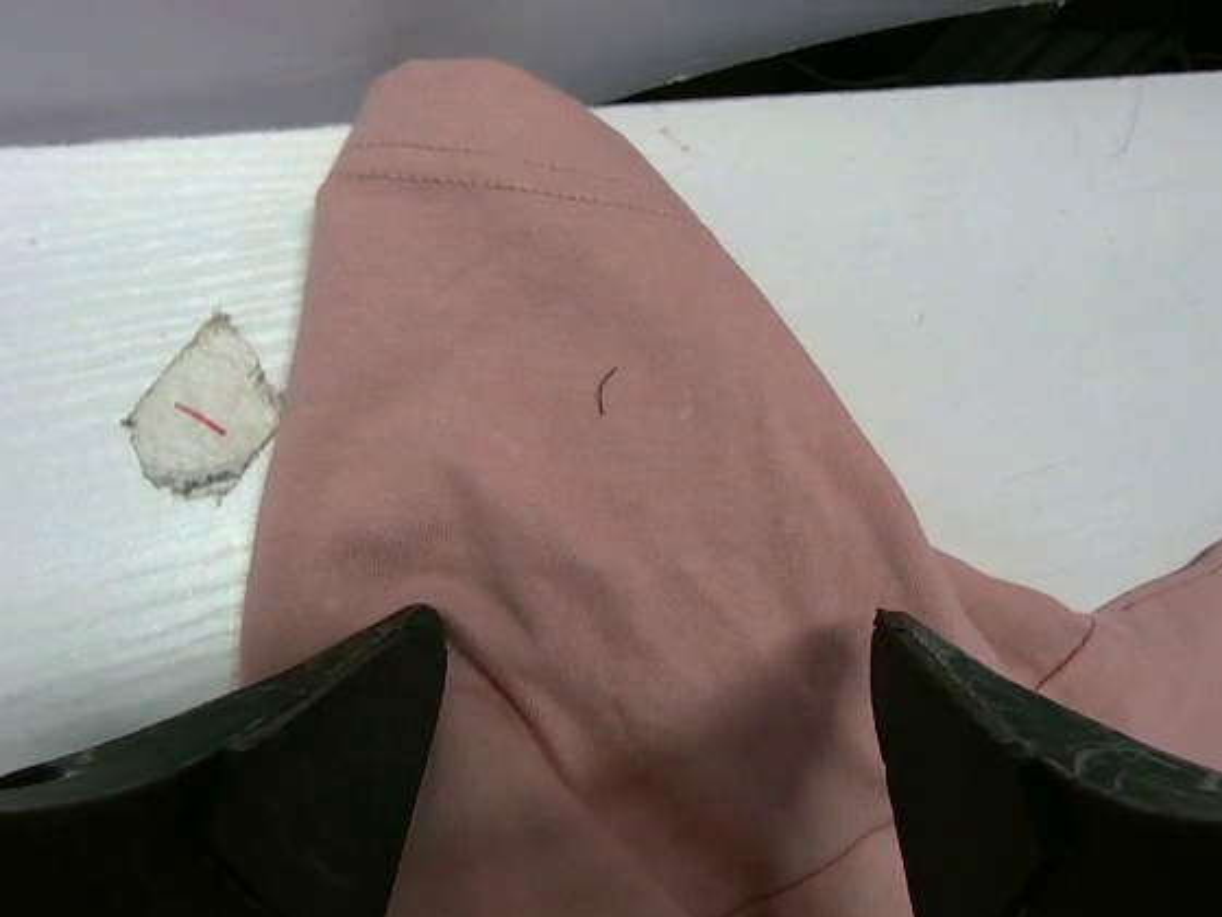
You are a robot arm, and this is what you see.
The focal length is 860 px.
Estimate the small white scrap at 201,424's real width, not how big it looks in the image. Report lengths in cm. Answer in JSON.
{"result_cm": 2.7}

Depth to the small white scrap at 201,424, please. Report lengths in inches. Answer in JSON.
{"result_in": 5.7}

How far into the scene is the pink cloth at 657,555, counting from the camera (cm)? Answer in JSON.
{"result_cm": 16.0}

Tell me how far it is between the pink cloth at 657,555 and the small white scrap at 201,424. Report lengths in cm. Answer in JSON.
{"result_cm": 8.2}

